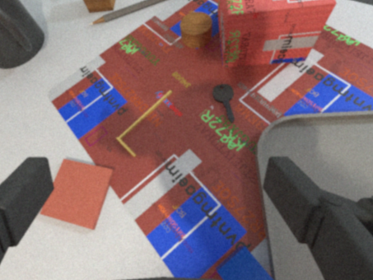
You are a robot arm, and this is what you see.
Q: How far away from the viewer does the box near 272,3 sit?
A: 206 millimeters.
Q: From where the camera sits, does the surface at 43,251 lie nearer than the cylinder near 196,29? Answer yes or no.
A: Yes.
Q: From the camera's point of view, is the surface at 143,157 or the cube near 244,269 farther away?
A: The surface at 143,157.
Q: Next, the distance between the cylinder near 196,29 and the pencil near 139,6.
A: 103 millimeters.
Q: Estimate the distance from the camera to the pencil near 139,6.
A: 313 millimeters.
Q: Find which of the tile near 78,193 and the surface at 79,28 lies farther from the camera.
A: The surface at 79,28.
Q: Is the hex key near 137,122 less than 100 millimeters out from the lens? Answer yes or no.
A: No.
